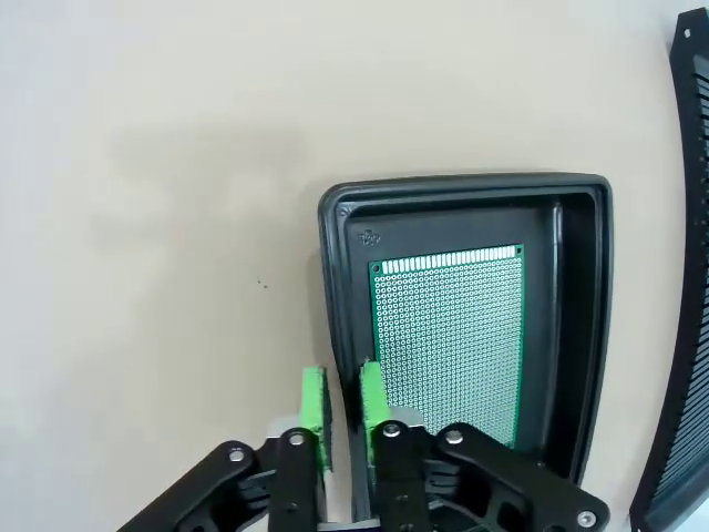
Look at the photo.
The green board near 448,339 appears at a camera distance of 171 mm.
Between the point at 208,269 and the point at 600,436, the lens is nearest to the point at 208,269.
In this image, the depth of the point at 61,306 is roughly 132 mm.
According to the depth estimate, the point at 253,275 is 152 mm from the camera.
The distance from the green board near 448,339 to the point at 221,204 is 110 mm.
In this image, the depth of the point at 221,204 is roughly 145 mm.
